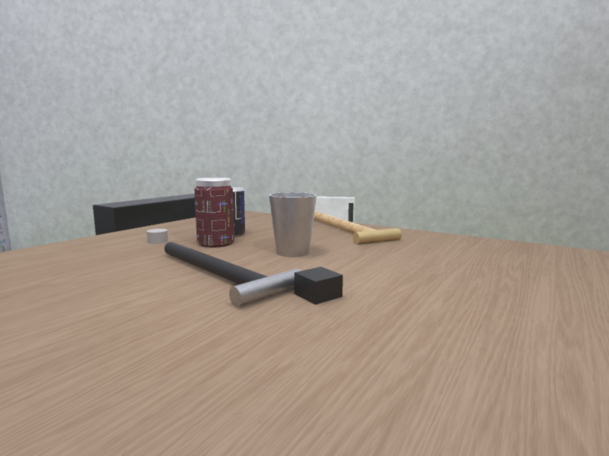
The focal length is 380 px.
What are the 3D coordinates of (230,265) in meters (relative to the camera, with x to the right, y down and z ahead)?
(-0.112, 0.057, 0.575)

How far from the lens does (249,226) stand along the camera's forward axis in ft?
3.318

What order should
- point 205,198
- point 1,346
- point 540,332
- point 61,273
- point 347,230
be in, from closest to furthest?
1. point 1,346
2. point 540,332
3. point 61,273
4. point 205,198
5. point 347,230

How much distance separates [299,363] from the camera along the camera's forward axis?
355 mm

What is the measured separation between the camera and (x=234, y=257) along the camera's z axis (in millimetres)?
712

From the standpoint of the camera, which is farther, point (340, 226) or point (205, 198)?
point (340, 226)

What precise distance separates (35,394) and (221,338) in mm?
161

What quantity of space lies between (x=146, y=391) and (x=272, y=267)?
0.354m

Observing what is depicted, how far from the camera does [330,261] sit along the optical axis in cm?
69.1

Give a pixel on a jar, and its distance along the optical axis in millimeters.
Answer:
[214,212], 763 millimeters

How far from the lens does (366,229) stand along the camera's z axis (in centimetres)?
86.2

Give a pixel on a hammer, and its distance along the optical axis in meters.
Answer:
(359, 236), 0.803 meters

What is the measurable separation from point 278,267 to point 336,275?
16.3 centimetres

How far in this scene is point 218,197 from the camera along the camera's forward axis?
2.494 feet

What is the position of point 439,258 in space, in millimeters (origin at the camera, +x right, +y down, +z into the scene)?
(251, 57, 711)

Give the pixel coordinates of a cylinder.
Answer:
(157,235)

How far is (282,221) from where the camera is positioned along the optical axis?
2.287ft

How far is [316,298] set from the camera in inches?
19.33

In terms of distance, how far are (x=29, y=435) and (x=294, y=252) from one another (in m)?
0.490

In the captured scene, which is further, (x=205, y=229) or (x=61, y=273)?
(x=205, y=229)
